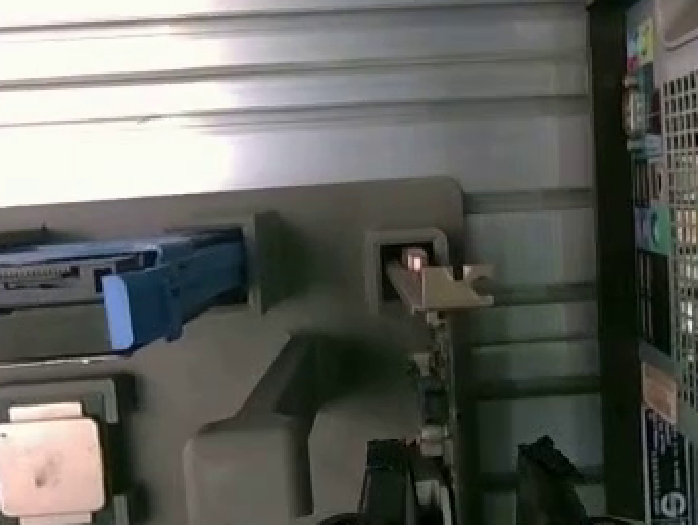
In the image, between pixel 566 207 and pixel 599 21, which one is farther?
pixel 566 207

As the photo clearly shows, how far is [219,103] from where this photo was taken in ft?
1.106

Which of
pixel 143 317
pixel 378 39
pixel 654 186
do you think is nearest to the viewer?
pixel 143 317

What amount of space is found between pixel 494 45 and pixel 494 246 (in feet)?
0.274

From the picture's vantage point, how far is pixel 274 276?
0.319 m

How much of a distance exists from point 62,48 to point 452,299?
0.711 ft

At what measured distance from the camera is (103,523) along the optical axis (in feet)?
1.115

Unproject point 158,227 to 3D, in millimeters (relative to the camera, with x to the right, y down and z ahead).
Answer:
(-77, -15, 336)

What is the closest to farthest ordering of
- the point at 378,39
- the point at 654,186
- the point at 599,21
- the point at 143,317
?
the point at 143,317
the point at 654,186
the point at 599,21
the point at 378,39

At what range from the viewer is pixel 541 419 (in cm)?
34.1

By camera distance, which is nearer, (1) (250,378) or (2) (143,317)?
(2) (143,317)

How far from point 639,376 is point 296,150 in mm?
168

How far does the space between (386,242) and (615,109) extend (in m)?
0.107

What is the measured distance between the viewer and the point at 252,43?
334mm

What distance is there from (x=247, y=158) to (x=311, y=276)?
2.20 inches

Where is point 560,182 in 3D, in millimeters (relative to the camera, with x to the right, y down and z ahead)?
(89, -33, 330)

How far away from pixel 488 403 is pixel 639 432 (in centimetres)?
6.3

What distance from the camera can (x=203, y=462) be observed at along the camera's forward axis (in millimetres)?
200

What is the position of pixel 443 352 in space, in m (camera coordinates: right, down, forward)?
(0.031, 0.029, 0.261)

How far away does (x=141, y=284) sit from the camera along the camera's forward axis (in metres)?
0.183

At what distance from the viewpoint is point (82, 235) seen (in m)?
0.338

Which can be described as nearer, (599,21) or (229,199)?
(599,21)

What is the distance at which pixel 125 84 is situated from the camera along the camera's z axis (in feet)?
1.114
